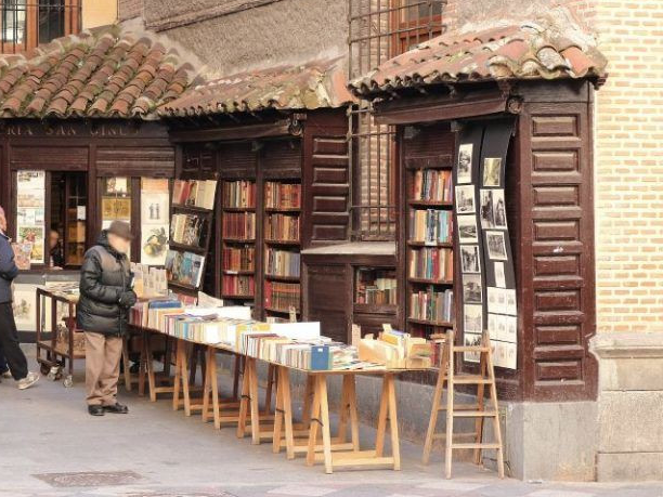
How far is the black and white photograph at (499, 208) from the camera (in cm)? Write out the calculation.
Opposite edges: (497, 189), (501, 228)
Actual span ~ 31.7 cm
Span in pixels = sqrt((501 - 497)**2 + (228 - 189)**2) = 39 px
Focal length ~ 1630 px
Distance = focal length * actual span / span in pixels = 1630 * 31.7 / 39 = 1324.9 cm
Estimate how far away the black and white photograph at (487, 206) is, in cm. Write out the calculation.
Opposite edges: (486, 189), (487, 228)
Actual span ~ 32.3 cm
Span in pixels = sqrt((487 - 486)**2 + (228 - 189)**2) = 39 px
Distance = focal length * actual span / span in pixels = 1630 * 32.3 / 39 = 1350.0 cm
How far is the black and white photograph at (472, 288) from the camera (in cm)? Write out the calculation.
Opposite edges: (472, 274), (472, 303)
Actual span ~ 24.9 cm
Span in pixels = 303 - 274 = 29 px
Distance = focal length * actual span / span in pixels = 1630 * 24.9 / 29 = 1399.6 cm
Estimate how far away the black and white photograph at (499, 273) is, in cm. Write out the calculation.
Opposite edges: (498, 261), (500, 287)
Actual span ~ 21.5 cm
Span in pixels = sqrt((500 - 498)**2 + (287 - 261)**2) = 26 px
Distance = focal length * actual span / span in pixels = 1630 * 21.5 / 26 = 1347.9 cm
